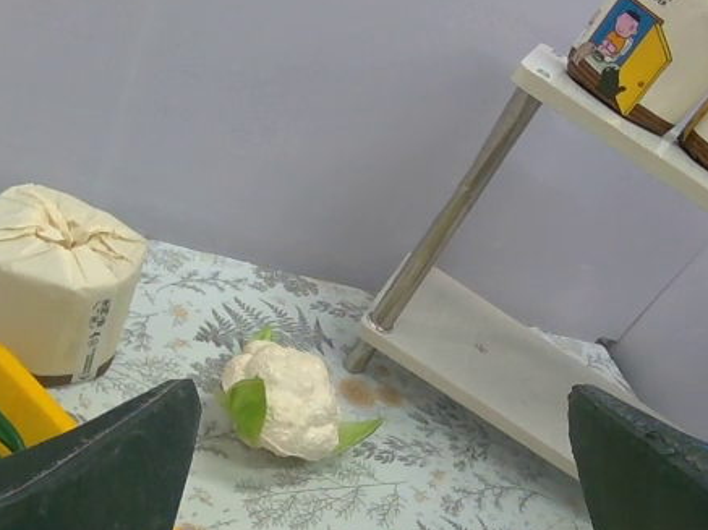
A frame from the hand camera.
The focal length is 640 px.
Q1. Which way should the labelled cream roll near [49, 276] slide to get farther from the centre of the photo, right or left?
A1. Left

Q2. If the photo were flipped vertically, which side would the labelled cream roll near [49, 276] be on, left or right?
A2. Left

